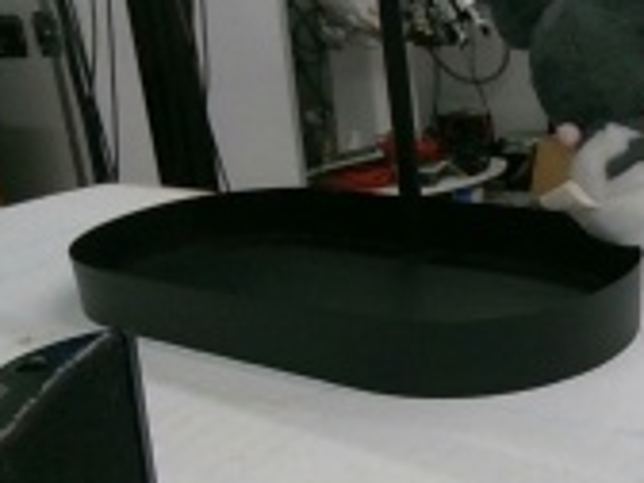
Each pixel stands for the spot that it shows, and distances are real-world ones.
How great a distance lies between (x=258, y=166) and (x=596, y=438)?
2480 millimetres

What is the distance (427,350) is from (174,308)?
0.407 ft

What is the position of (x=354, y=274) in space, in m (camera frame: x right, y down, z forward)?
(0.018, 0.017, 0.437)

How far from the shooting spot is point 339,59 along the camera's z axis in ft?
10.13

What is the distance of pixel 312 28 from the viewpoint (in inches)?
118.23

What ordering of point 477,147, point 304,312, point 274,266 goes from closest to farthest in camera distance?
point 304,312 < point 274,266 < point 477,147

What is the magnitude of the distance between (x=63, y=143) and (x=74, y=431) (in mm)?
2401

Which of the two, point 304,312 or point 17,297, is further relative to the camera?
point 17,297

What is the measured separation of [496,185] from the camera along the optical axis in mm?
3047

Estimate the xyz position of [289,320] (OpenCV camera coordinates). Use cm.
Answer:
(-1.1, 3.0, 31.8)

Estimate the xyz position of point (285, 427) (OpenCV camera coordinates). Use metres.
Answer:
(-0.012, 0.064, 0.285)

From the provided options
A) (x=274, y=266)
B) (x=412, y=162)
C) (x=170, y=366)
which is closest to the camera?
(x=170, y=366)

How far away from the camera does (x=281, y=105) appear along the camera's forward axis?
274.6 centimetres

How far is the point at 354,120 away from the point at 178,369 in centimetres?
286.9

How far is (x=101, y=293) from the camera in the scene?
0.40 m

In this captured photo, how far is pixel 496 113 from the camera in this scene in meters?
3.35

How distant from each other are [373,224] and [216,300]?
153 millimetres

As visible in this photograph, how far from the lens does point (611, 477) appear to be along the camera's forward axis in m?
0.23

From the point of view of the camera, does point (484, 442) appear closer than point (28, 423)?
No

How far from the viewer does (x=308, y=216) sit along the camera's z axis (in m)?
0.50

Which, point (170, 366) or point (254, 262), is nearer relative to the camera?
point (170, 366)

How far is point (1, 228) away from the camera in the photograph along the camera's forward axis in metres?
0.65

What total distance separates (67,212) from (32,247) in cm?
9.8
